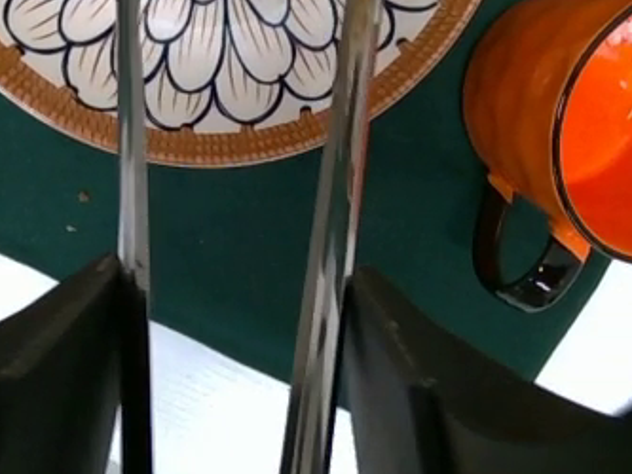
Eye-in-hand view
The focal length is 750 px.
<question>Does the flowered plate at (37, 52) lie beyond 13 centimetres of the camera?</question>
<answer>yes</answer>
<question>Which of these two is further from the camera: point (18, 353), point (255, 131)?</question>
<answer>point (255, 131)</answer>
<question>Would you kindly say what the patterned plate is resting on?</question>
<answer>The patterned plate is resting on a dark green surface.</answer>
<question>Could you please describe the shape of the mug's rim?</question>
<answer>The mug's rim is round.</answer>
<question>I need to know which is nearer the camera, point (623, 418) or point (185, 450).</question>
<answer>point (623, 418)</answer>
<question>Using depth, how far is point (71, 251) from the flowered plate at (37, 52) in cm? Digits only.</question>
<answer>8.2</answer>
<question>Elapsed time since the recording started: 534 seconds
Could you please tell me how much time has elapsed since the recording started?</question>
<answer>534 seconds</answer>
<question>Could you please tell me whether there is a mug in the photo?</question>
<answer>Yes, there is.</answer>
